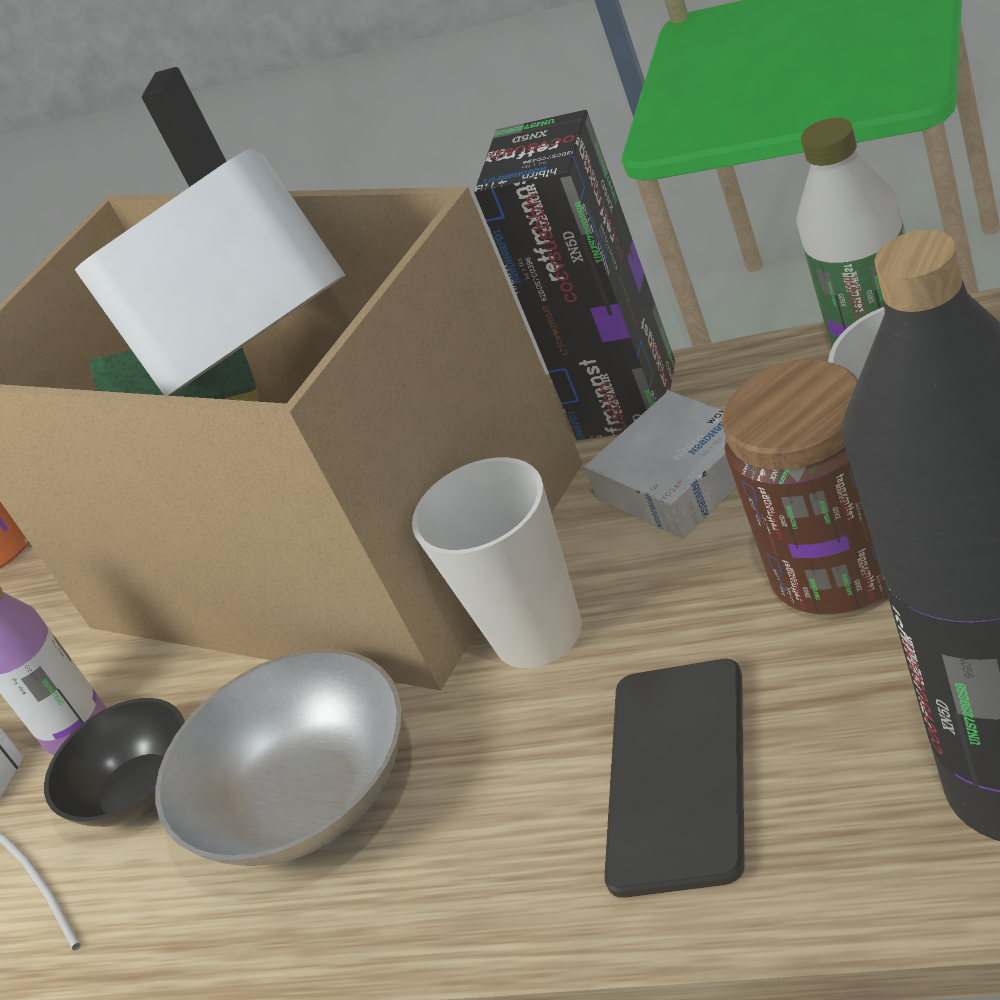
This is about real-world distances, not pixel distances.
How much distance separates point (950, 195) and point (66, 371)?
1.41m

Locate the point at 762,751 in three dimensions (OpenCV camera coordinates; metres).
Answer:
(0.138, 0.132, 0.897)

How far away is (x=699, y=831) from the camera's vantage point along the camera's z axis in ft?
2.83

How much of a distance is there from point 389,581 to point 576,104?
2648mm

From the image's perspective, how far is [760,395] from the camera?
2.993 feet

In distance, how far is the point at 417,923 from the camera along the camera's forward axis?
89.0 centimetres

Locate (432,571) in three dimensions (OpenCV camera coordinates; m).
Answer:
(-0.039, 0.042, 0.997)

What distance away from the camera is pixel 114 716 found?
3.475ft

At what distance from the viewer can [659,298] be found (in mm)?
2845

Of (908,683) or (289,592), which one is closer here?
(908,683)

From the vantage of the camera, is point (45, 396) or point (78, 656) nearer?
point (45, 396)

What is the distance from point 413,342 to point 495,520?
0.12m

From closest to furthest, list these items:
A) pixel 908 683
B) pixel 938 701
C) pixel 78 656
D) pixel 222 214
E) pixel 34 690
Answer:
pixel 938 701, pixel 908 683, pixel 222 214, pixel 34 690, pixel 78 656

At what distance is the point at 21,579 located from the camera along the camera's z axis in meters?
1.25

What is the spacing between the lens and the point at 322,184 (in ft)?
11.77

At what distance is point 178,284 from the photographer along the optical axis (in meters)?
0.96

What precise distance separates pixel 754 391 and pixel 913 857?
25.8 centimetres
